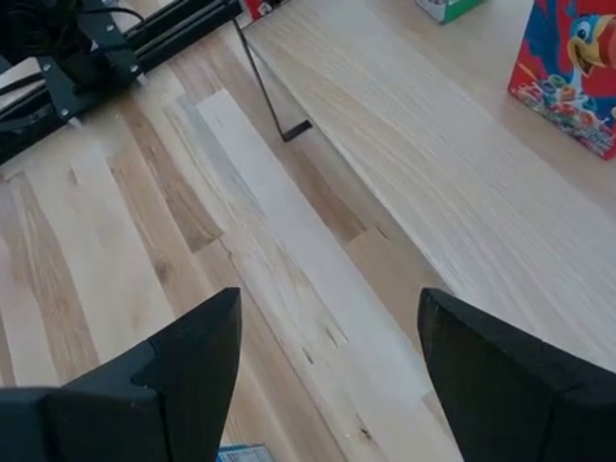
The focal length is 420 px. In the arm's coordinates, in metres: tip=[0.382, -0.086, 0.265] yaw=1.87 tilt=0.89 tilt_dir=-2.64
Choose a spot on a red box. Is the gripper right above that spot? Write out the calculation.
Red box: pixel (608, 64)
Where the gripper would land: (385, 414)
Offset right in the image ≈ 0.127 m
Offset up in the image ≈ 0.128 m
Image right, in the arm's axes = (cos(yaw), sin(yaw)) = (cos(1.87), sin(1.87)) = (-0.295, 0.956)
Image up, in the arm's axes = (-sin(yaw), cos(yaw)) = (-0.956, -0.295)
Move = offset right * image right + offset up * image up = 0.127 * (-0.295, 0.956) + 0.128 * (-0.956, -0.295) = (-0.160, 0.084) m
Target = tip + move = (0.382, -0.086) + (-0.160, 0.084) = (0.222, -0.002) m
Distance to move = sqrt((-0.160)^2 + 0.084^2) = 0.181 m
Lined up (within 0.02 m)? 0.181 >= 0.02, so no
